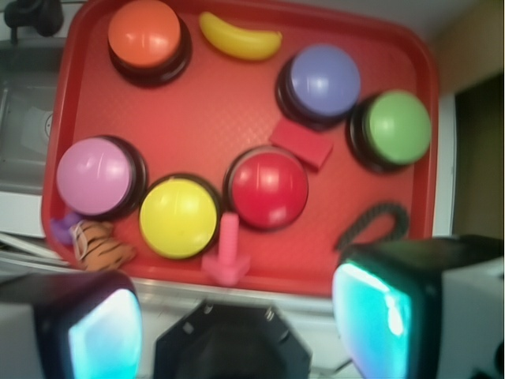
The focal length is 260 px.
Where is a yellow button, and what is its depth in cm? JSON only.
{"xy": [177, 209], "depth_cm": 23.9}
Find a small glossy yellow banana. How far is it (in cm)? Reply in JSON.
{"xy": [245, 43], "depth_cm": 25.9}
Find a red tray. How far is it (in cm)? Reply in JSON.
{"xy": [192, 124], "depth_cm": 27.0}
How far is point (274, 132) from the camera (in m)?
0.270
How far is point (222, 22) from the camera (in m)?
0.260
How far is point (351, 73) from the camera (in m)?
0.251
